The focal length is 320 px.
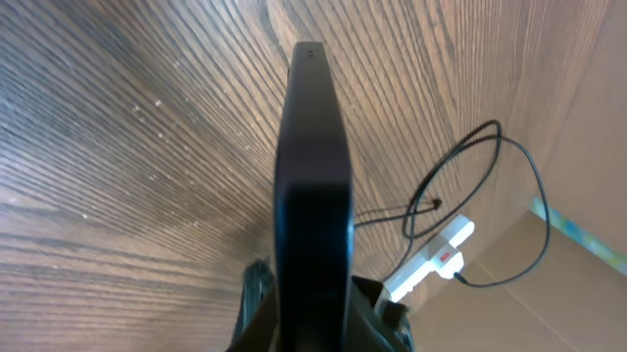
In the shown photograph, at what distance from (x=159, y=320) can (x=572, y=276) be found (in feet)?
3.082

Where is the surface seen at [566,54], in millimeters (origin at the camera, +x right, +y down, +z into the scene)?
(327, -159, 407)

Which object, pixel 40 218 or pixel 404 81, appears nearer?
pixel 40 218

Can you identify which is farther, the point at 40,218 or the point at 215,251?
the point at 215,251

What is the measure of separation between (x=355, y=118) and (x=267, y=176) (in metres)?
0.085

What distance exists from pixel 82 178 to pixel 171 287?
128mm

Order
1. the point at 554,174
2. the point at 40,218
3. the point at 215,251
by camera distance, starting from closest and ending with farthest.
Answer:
the point at 40,218 → the point at 215,251 → the point at 554,174

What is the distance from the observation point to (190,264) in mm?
256

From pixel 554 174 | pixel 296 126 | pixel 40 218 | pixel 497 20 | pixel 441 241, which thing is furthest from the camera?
pixel 554 174

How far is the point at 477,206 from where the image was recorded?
0.588 meters

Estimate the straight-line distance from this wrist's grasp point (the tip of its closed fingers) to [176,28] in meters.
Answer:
0.136

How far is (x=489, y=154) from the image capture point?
1.537ft

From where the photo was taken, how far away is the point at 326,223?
0.180 ft

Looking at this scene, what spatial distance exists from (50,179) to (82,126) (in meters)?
0.034

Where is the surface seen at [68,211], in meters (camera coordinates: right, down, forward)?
(-0.137, 0.020, 0.176)

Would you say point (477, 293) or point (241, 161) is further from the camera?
point (477, 293)

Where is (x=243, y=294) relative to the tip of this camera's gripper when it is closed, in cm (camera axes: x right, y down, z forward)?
(-7.1, 8.6, 22.5)

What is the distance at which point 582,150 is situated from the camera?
594 millimetres

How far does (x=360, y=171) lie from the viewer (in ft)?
1.013

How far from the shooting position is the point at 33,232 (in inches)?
6.77

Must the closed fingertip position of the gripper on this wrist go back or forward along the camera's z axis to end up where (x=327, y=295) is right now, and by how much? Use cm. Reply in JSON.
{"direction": "back", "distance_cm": 3.6}

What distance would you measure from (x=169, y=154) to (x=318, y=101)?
0.462 ft

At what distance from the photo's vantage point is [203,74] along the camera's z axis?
0.562 ft

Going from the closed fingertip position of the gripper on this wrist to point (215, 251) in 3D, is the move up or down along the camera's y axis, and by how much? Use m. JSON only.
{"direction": "down", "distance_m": 0.029}

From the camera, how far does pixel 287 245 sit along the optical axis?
0.184ft

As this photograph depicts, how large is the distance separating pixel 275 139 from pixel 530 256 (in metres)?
0.889

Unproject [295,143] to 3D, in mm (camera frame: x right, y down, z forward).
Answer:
(-4, -7, 62)
